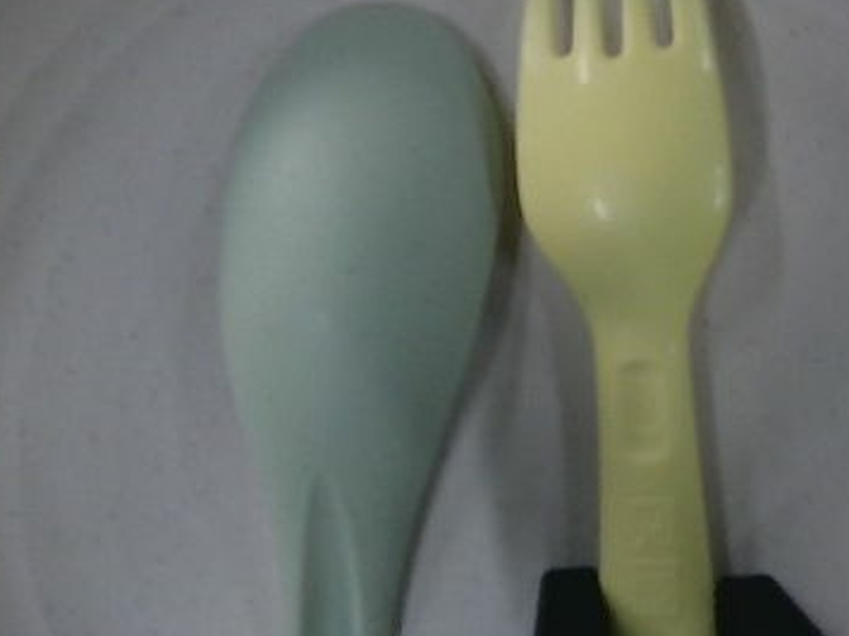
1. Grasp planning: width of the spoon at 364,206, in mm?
~29 millimetres.
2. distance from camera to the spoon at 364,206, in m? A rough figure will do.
~0.14 metres.
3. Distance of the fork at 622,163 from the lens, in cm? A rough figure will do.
~14 centimetres.
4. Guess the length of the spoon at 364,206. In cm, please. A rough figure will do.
~8 centimetres.
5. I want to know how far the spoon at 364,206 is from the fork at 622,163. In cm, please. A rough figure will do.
~3 centimetres.
